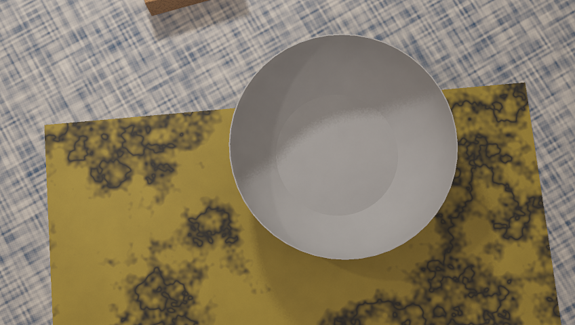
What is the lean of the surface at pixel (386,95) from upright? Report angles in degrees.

53

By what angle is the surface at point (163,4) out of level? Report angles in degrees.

90

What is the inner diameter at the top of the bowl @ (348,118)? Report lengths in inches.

8

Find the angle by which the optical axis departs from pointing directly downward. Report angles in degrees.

8

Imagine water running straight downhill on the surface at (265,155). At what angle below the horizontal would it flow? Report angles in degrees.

31

